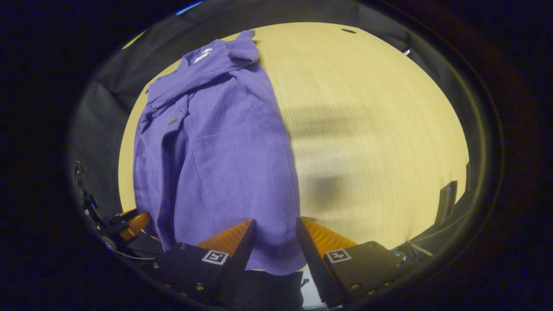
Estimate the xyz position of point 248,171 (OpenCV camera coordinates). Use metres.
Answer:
(-0.031, 0.015, 0.147)

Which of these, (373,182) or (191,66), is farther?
(191,66)

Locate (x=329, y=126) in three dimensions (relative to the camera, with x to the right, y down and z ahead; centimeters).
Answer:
(6.4, -4.5, 15.6)

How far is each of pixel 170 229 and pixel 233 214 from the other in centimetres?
11.2

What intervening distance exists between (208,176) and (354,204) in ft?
0.560

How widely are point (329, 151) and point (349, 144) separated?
0.027 m

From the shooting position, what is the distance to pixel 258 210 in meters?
0.131

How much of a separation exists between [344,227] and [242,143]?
0.160 metres

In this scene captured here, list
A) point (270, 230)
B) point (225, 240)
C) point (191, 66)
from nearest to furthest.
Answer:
point (225, 240) < point (270, 230) < point (191, 66)

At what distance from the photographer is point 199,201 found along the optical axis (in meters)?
0.142

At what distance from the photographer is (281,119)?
15.4 cm

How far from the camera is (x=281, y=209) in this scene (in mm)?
128

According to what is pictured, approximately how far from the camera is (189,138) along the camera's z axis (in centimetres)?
17.8

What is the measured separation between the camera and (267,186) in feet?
0.442

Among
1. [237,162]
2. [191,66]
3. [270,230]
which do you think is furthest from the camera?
[191,66]

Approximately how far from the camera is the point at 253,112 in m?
0.160

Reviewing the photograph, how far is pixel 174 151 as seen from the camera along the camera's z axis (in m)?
0.158

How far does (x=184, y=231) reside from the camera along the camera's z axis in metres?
0.129

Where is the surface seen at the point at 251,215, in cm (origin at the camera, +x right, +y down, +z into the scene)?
(-2.7, 6.7, 13.3)

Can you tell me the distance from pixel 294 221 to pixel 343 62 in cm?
29.3

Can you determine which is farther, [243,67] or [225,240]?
[243,67]

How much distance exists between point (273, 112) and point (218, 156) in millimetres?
88
